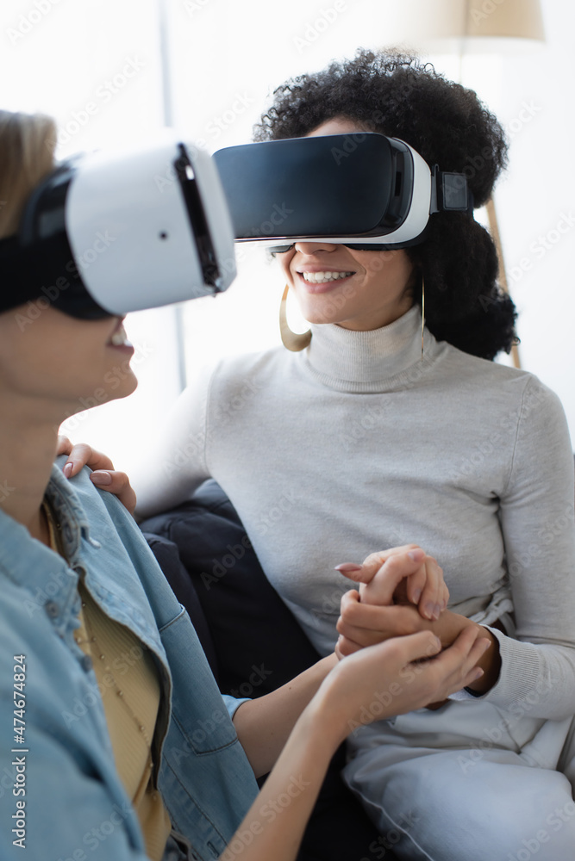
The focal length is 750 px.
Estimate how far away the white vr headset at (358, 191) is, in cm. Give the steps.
Endpoints: (223, 190), (468, 190)
Real size: about 32.1 cm
Size in pixels = 468 - 223 = 245 px
Depth = focal length * real size / size in pixels = 750 * 32.1 / 245 = 98.3 cm
